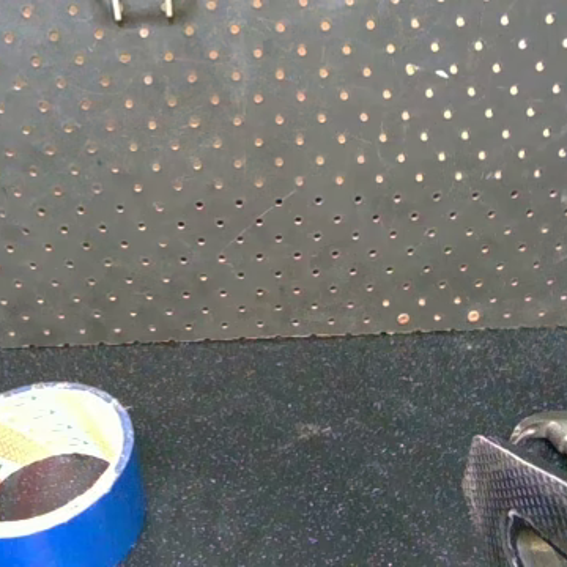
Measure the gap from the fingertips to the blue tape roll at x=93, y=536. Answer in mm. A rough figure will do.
I estimate 147 mm.

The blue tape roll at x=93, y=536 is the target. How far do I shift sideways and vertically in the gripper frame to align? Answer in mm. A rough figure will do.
You'd move 58 mm to the left and 118 mm down.

